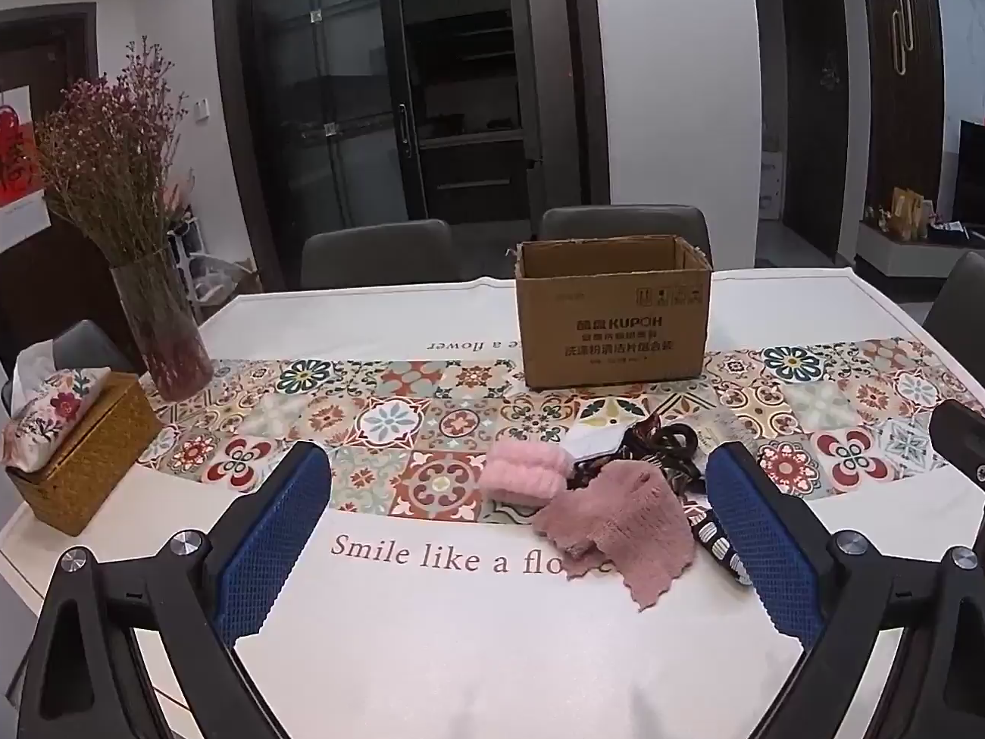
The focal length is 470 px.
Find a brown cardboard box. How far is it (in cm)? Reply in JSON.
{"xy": [617, 309], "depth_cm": 53.0}
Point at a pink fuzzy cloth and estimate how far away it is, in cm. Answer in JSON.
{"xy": [524, 474], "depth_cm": 39.9}
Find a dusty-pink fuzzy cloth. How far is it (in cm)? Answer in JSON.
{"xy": [626, 518], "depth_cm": 34.3}
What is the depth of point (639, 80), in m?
1.43
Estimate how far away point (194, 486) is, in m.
0.45
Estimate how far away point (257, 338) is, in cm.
80.0
